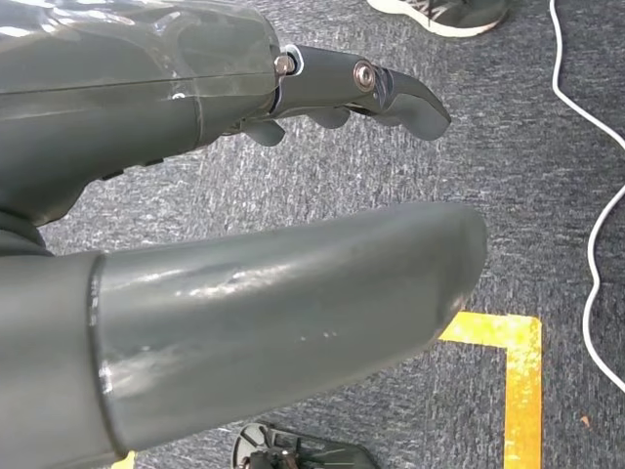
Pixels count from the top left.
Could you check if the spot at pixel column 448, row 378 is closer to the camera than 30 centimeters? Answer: no
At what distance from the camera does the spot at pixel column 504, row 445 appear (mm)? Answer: Estimated at 531 millimeters.
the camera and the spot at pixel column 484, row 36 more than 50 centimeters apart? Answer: yes
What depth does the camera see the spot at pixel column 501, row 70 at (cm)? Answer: I'd say 67.7 centimeters.
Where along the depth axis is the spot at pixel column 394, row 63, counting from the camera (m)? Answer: The spot at pixel column 394, row 63 sits about 0.759 meters away.
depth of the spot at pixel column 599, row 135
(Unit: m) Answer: 0.591 meters, roughly.
